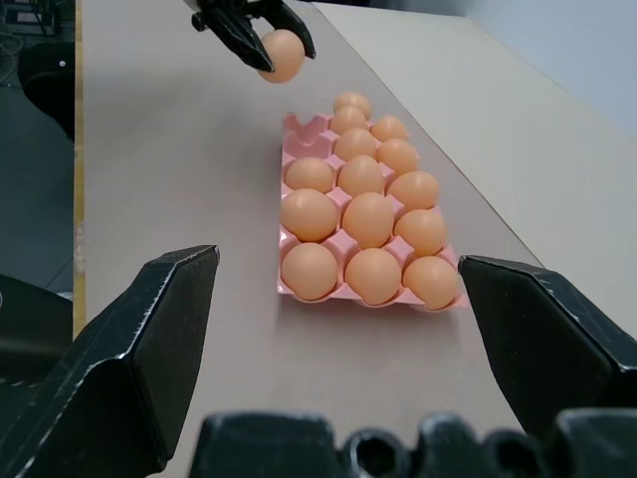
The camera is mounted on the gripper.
Checking the point at 87,243 against the point at 86,350, the farther from the camera turns out to be the point at 87,243.
The point at 94,14 lies at a distance from the point at 489,344 of about 0.680 m.
Relative to the camera, the point at 489,344 sits at a depth of 0.089 m.
Measured from the camera, the point at 94,14 is 0.556 m away.
The Euclidean distance from the point at 86,350 to the point at 87,243 measures 0.265 m.
